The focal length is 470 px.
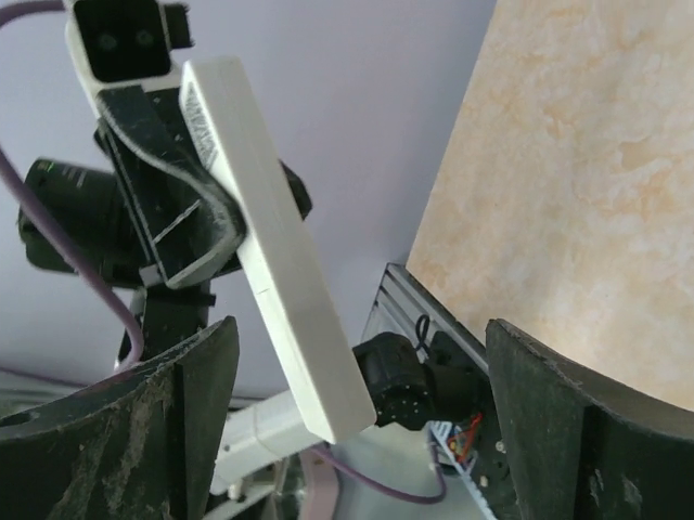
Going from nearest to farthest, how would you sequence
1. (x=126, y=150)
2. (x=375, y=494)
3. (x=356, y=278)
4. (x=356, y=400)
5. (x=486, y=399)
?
1. (x=356, y=400)
2. (x=126, y=150)
3. (x=486, y=399)
4. (x=375, y=494)
5. (x=356, y=278)

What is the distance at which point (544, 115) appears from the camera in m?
0.505

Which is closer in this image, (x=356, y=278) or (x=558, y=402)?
(x=558, y=402)

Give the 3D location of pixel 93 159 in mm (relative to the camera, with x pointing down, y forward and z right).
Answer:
(-130, 627, -328)

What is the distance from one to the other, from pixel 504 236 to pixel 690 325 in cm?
23.3

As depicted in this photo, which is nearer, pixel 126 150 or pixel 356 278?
pixel 126 150

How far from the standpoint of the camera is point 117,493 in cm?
7.9

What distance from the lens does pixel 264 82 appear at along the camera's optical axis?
0.644 metres

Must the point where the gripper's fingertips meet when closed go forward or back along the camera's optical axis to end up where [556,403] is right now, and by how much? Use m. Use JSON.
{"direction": "back", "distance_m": 0.058}

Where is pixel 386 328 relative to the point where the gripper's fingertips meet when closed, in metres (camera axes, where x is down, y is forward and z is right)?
(0.091, 0.614, 0.060)

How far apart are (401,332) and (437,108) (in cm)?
34.9

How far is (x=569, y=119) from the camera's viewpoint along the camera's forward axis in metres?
0.469

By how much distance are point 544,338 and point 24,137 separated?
653 mm

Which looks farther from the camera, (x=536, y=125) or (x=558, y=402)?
(x=536, y=125)

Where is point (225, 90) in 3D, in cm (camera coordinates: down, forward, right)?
(-6.2, 17.4, -4.4)

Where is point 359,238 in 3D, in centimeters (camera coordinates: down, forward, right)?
(-3.4, 76.9, 2.1)

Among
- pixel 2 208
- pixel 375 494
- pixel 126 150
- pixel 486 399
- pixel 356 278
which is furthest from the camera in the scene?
pixel 356 278

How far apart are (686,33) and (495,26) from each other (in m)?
0.304

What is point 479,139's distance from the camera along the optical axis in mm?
616

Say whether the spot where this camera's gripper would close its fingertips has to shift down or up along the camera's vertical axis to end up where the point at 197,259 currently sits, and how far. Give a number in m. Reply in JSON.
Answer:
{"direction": "up", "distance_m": 0.022}

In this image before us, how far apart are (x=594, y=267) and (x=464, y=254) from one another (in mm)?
206

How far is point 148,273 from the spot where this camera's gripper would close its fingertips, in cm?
13.4

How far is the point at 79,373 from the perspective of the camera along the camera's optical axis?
729 millimetres

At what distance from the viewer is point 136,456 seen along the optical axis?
8.5 centimetres

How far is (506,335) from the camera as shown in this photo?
0.413 feet

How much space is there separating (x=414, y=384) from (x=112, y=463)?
0.400m

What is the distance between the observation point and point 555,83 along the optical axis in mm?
499
